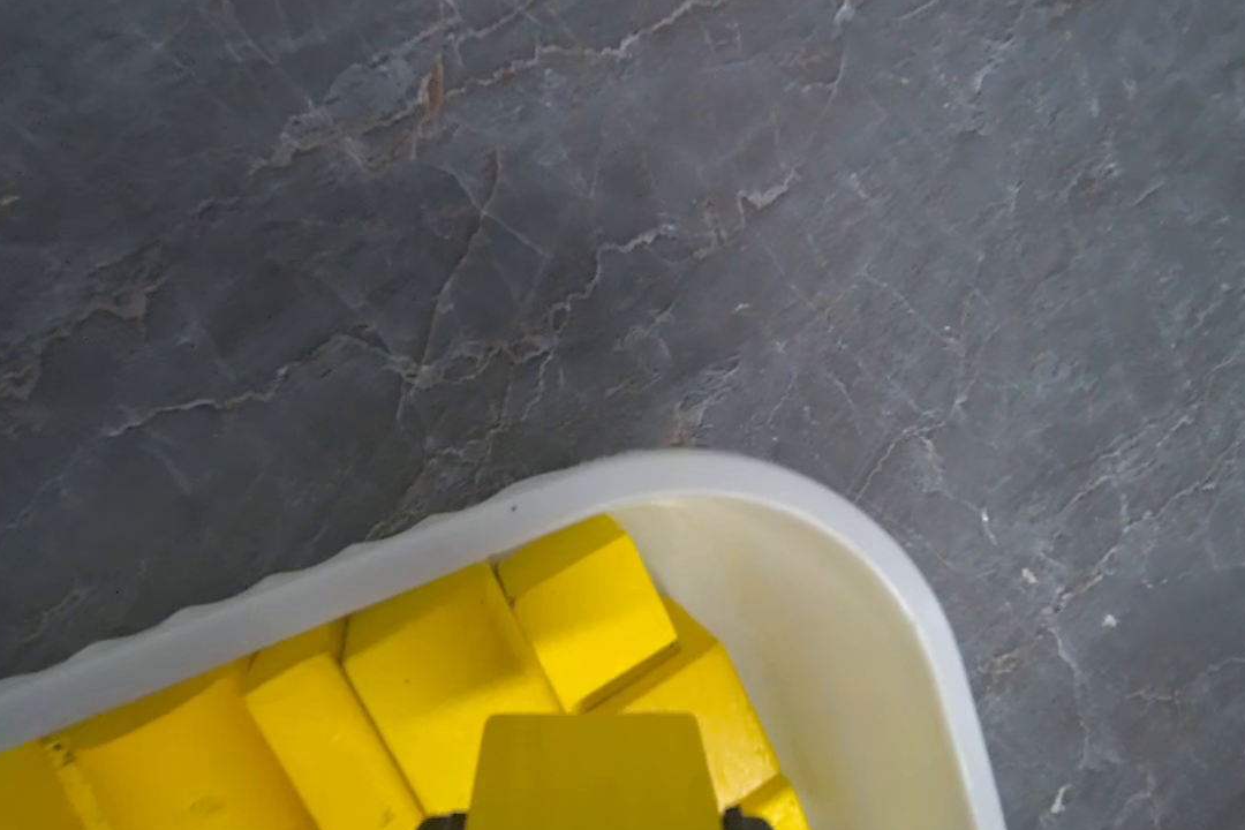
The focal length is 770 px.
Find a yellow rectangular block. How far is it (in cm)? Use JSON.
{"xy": [443, 665], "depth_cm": 13.3}
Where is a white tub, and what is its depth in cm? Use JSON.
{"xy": [774, 559], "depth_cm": 12.7}
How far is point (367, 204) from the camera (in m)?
0.153
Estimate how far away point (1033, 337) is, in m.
0.194
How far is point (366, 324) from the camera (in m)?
0.155
